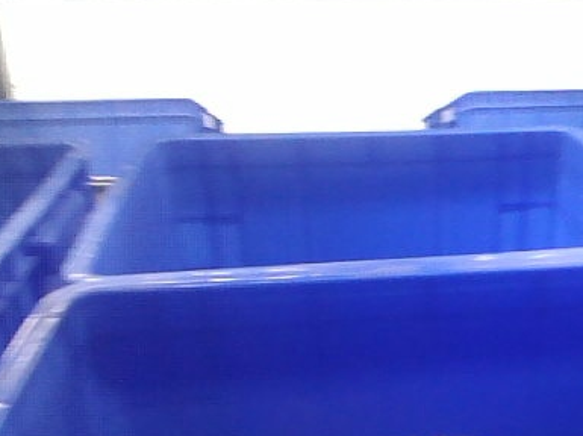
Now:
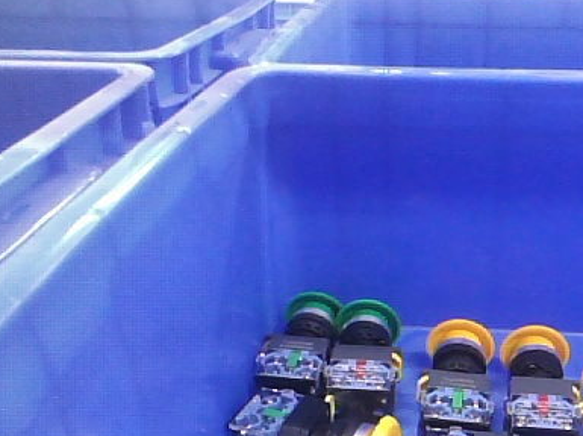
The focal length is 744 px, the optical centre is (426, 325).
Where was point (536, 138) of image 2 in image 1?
[349, 323]
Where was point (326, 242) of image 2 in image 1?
[161, 431]
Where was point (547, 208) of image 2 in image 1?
[367, 377]
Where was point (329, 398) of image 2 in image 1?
out of view
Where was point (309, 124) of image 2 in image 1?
[132, 333]
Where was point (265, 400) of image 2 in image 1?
out of view
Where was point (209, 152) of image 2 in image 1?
[32, 408]
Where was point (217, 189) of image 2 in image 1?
out of view
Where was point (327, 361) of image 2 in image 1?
out of view
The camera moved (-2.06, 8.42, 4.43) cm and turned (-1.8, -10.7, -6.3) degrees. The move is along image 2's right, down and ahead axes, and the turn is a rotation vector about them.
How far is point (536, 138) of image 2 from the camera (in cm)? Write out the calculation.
Same point in image 1: (349, 323)
Lens distortion: small
Without the rotation = (349, 323) rotated by (1.8, 10.7, 6.3) degrees = (490, 299)
Parallax in y = 299 − 138 = 161 px
Pixels from centre = 299 − 325 = -26 px
Depth = (focal length × move down − pixels from centre × move ahead) ÷ parallax = (744 × 8.42 − (-26) × 4.43) ÷ 161 = (6264.48 − (-115.18)) ÷ 161 = 6379.66 ÷ 161 = 39.6 cm
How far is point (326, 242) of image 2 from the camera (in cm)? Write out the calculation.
Same point in image 1: (161, 431)
Lens distortion: small
Without the rotation = (161, 431) rotated by (1.8, 10.7, 6.3) degrees = (302, 382)
Parallax in y = 382 − 242 = 140 px
Pixels from centre = 382 − 325 = 57 px
Depth = (focal length × move down − pixels from centre × move ahead) ÷ parallax = (744 × 8.42 − 57 × 4.43) ÷ 140 = (6264.48 − 252.51) ÷ 140 = 6011.97 ÷ 140 = 42.9 cm
